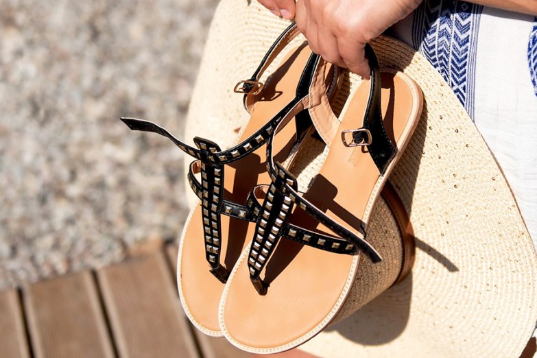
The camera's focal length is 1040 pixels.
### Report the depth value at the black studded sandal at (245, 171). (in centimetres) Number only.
82.1

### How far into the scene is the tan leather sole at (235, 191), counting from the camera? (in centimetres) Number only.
81.6

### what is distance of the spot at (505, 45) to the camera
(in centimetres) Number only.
70.7

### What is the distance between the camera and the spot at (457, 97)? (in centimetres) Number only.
75.1

